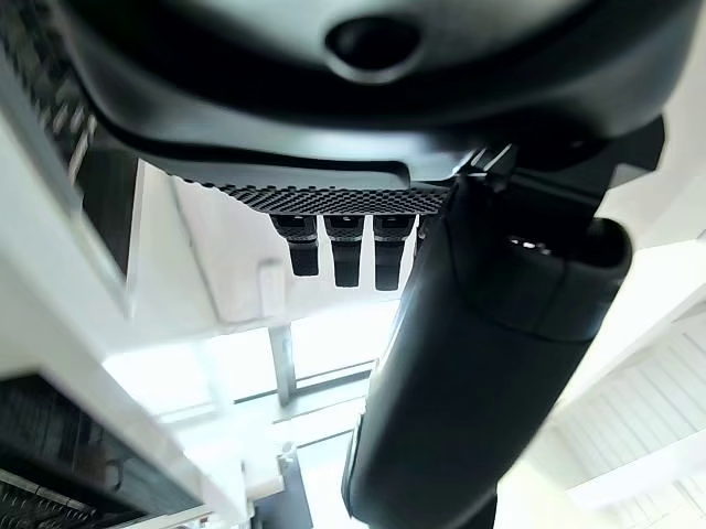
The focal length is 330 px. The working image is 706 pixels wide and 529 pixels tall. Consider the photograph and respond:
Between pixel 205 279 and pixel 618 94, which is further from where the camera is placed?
pixel 205 279

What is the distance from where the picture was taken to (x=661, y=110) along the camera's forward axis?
2.10 inches

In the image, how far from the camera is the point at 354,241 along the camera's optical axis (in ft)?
0.581

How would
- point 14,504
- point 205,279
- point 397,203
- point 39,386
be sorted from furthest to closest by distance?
point 205,279
point 14,504
point 39,386
point 397,203

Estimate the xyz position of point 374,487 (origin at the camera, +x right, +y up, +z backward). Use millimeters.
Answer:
(1, -48, -76)

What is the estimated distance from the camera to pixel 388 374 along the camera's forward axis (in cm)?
7.0

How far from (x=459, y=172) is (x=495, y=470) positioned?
60 mm

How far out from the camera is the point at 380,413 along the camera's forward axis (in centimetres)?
7.3

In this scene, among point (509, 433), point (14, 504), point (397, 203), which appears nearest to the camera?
point (509, 433)

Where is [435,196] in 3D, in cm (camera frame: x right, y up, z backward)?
(1.8, 2.1, -8.8)

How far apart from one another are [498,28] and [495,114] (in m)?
0.011

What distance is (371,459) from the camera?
76 millimetres

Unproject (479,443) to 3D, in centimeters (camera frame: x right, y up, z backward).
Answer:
(2.2, -3.3, -6.8)

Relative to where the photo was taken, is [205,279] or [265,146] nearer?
[265,146]

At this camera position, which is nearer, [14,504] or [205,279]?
[14,504]

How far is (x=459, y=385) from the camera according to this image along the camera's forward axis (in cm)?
6.4

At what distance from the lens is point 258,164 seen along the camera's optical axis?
66mm

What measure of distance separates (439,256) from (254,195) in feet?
0.170

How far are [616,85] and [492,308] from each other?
0.121ft

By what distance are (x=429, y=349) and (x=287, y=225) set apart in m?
0.080

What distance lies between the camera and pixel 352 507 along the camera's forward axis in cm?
8.4

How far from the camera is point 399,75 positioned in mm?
50
